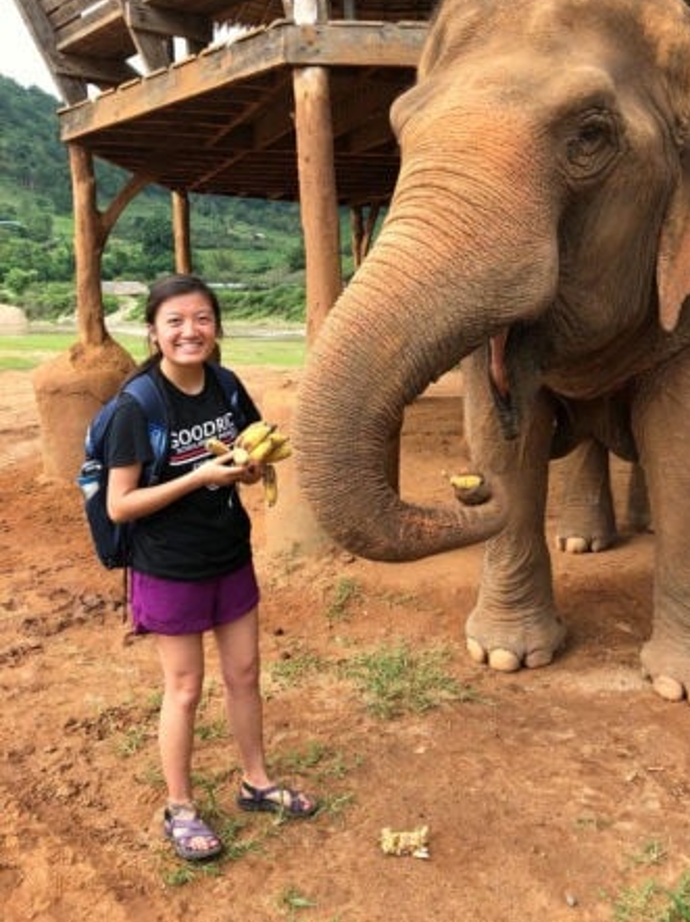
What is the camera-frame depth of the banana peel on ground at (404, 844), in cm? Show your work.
Opposite edges: (379, 842), (429, 842)
Actual size across the view ≈ 14.2 cm
Size in pixels = 429 − 379 = 50 px
Focal length ≈ 900 px
Distance = focal length × actual size / size in pixels = 900 × 14.2 / 50 = 255.6 cm
